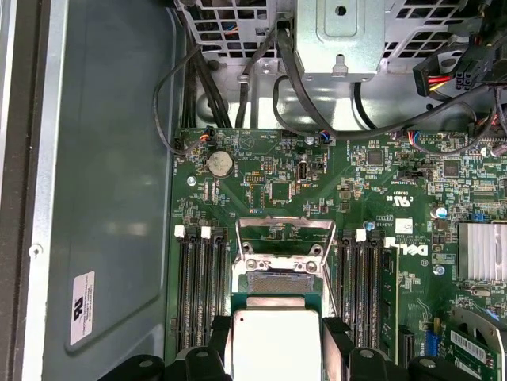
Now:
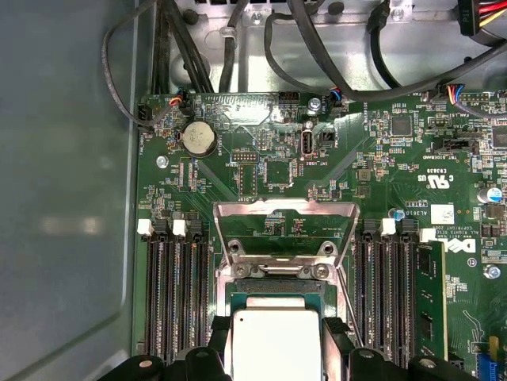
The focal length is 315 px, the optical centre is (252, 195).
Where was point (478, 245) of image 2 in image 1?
[429, 250]
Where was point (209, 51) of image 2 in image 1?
[228, 91]
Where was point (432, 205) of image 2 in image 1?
[396, 219]
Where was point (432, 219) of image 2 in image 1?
[396, 229]
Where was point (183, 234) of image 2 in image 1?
[208, 237]
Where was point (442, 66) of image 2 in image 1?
[409, 110]
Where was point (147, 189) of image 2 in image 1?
[180, 201]
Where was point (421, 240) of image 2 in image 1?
[385, 246]
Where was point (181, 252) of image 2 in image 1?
[205, 251]
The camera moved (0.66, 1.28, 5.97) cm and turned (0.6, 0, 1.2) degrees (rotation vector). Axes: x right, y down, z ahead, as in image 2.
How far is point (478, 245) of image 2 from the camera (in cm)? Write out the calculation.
Same point in image 1: (429, 250)
Lens distortion: small
Corrected for the turn = (429, 250) rotated by (-0.6, 0, -1.2) degrees = (430, 250)
Parallax in x = 430 - 478 = -48 px
Pixels from centre = 430 - 252 = 178 px
Depth = (focal length × move right - pixels from centre × move ahead) / parallax = (315 × 0.66 - 178 × 5.97) / (-48) = (207.9 - 1062.66) / (-48) = -854.76 / (-48) = 17.8 cm
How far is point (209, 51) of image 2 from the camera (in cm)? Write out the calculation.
Same point in image 1: (228, 91)
Lens distortion: small
Corrected for the turn = (228, 91) rotated by (-0.6, 0, -1.2) degrees = (226, 95)
Parallax in y = 95 - 51 = 44 px
Pixels from centre = 95 - 195 = -100 px
Depth = (focal length × move down - pixels from centre × move ahead) / parallax = (315 × 1.28 - (-100) × 5.97) / 44 = (403.2 - (-597)) / 44 = 1000.2 / 44 = 22.7 cm
